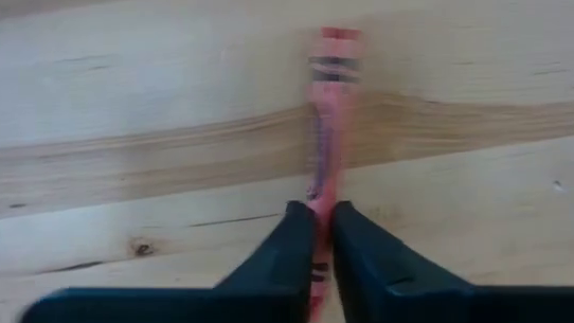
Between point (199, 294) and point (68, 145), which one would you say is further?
point (68, 145)

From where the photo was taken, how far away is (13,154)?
3.62 inches

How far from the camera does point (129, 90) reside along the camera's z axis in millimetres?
87

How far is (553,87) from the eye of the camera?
8.6 centimetres

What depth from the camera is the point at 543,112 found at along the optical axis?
8.8cm

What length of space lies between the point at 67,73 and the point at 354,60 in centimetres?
7.2

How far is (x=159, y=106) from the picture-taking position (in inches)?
3.47

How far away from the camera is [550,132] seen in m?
0.089

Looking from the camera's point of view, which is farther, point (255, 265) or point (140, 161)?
point (140, 161)

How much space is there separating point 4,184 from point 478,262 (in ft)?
0.446

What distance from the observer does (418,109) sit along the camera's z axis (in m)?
0.088

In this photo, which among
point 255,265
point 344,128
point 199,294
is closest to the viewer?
point 199,294

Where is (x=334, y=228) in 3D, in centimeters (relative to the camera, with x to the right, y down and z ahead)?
(1.2, 1.8, 9.1)

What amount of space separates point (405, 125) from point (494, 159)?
0.088 ft

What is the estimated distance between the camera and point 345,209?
9.5cm

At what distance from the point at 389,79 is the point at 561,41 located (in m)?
0.043

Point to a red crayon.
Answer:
(332, 105)

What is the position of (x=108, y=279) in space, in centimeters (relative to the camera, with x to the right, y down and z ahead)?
(-5.3, 3.5, 10.2)
